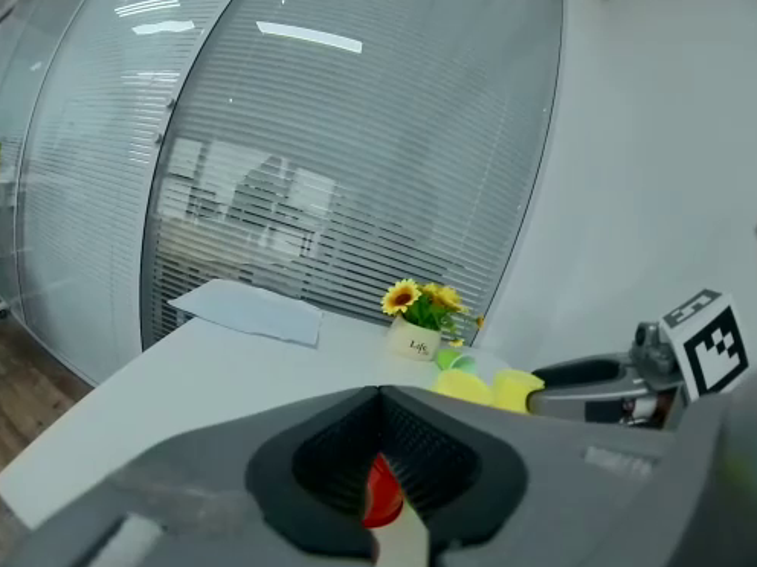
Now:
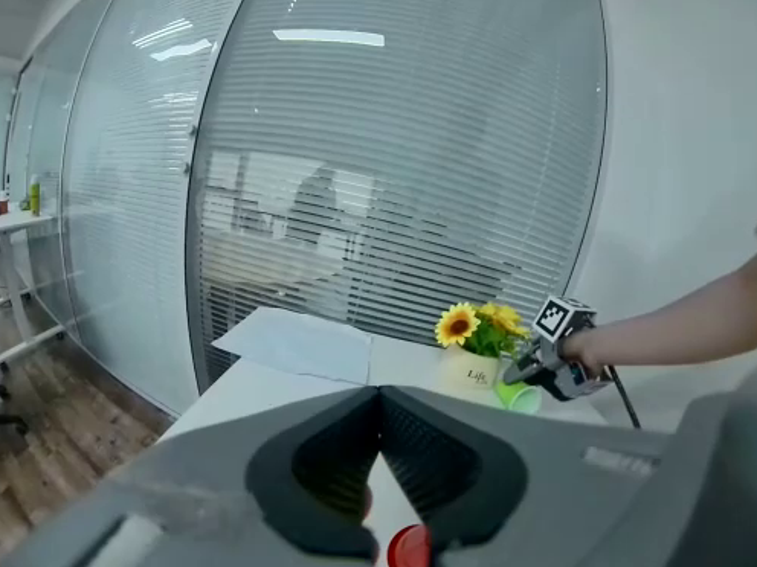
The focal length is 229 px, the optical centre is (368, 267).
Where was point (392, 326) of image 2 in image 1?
[343, 305]
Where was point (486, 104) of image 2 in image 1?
[440, 113]
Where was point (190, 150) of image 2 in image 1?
[162, 128]
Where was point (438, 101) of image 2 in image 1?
[399, 105]
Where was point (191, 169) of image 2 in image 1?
[161, 147]
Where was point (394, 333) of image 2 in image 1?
[342, 310]
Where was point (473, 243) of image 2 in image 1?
[420, 231]
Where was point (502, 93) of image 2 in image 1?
[456, 105]
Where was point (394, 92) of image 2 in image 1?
[362, 93]
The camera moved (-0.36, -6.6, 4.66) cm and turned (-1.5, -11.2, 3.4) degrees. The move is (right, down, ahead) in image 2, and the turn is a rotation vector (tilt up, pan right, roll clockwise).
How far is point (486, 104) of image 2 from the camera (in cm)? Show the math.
Match in image 1: (440, 113)
Lens distortion: too large to triangulate
Depth: about 44.5 cm
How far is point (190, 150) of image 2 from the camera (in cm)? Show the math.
Match in image 1: (162, 128)
Lens distortion: too large to triangulate
Depth: about 50.2 cm
